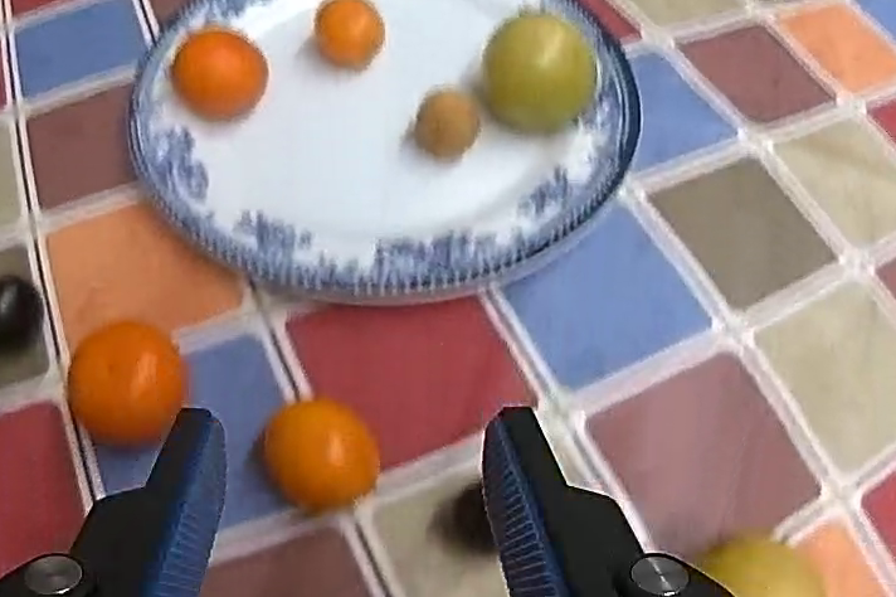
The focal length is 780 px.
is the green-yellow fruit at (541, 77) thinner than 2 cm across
No

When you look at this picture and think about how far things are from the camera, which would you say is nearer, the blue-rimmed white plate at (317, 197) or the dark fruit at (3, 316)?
The dark fruit

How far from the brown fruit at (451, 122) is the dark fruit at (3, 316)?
18.1 cm

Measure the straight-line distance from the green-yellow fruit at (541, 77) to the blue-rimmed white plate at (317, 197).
9.9 cm

